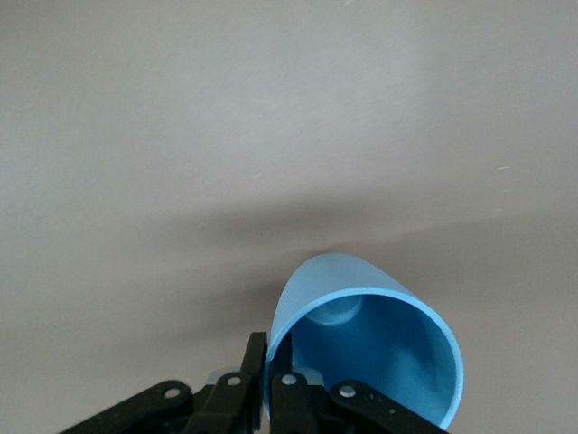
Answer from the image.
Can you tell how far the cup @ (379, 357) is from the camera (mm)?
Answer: about 197 mm
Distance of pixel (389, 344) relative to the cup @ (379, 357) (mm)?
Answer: about 9 mm
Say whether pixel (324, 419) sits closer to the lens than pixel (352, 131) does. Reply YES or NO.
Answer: YES
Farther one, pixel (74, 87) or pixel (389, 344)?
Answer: pixel (74, 87)
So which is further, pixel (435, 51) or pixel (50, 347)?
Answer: pixel (50, 347)
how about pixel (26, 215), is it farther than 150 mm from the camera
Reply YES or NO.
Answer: YES
